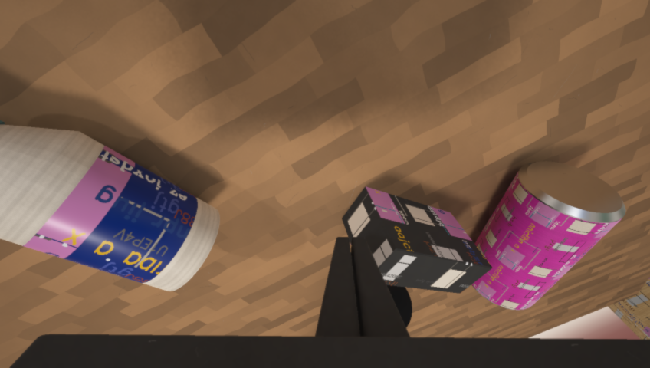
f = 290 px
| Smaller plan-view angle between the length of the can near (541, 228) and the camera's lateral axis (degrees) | 87° |
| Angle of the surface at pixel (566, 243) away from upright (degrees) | 63° |
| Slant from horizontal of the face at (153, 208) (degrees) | 67° |
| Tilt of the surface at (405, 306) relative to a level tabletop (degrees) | 90° |
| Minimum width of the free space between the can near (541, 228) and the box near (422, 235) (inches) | 1.0 inches |
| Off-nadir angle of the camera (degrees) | 42° |
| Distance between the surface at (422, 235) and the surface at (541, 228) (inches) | 3.4 inches |
